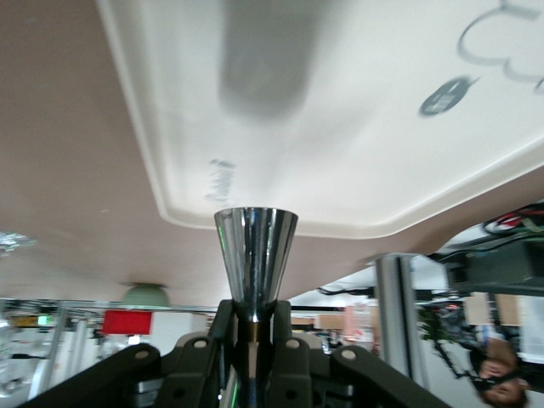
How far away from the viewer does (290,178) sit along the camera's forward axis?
0.777 feet

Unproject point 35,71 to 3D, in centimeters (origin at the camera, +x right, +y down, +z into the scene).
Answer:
(-10.5, -6.0, 14.4)

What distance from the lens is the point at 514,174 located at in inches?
7.85

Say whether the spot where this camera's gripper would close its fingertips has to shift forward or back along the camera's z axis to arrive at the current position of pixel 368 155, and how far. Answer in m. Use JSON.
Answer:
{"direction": "forward", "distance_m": 0.039}

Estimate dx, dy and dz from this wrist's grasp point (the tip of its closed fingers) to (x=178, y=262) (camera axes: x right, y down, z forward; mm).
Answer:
(-153, 31, 395)

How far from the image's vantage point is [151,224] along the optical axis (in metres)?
0.357

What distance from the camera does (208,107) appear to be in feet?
0.531

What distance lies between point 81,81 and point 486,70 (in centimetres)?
17.7

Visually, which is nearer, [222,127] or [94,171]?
[222,127]

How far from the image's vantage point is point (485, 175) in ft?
0.711

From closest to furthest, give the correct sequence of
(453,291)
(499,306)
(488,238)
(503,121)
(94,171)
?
(503,121) → (94,171) → (488,238) → (453,291) → (499,306)

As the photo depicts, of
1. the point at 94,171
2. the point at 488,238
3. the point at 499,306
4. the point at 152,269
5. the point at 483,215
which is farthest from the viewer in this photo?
the point at 499,306

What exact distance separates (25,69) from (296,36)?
118mm

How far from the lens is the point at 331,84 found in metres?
0.146

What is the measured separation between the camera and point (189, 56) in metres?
0.131

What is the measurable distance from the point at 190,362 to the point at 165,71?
11.4cm

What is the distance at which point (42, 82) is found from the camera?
15.0 centimetres

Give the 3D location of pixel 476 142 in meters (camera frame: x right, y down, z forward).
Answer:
(0.116, -0.038, 0.188)

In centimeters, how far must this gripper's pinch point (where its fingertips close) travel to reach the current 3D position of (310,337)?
4.0

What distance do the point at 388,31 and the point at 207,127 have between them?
100 mm

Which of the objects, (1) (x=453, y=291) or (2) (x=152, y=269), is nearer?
(1) (x=453, y=291)

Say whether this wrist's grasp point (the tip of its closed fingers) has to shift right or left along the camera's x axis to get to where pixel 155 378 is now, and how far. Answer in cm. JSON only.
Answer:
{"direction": "left", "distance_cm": 2.9}

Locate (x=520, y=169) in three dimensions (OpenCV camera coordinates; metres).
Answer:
(0.147, -0.023, 0.195)

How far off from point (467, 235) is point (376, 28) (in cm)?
33.5

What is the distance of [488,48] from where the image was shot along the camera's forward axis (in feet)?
0.411

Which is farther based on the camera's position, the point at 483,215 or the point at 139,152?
the point at 483,215

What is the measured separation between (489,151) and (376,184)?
7.4 cm
